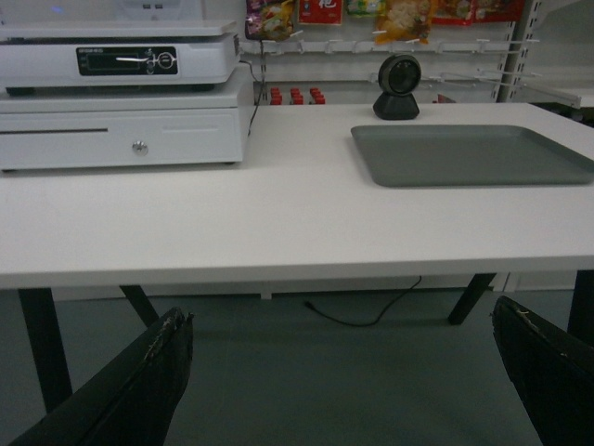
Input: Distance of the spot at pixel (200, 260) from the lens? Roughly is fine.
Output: 39 centimetres.
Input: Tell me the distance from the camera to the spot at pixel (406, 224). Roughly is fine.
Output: 45 centimetres.
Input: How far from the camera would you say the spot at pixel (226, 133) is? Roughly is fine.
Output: 57 centimetres.
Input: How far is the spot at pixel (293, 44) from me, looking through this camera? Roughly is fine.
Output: 133 centimetres.
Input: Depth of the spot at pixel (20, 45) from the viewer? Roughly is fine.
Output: 50 centimetres.
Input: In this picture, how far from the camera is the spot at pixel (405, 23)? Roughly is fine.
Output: 129 centimetres.
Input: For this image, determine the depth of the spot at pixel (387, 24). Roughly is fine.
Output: 130 centimetres.
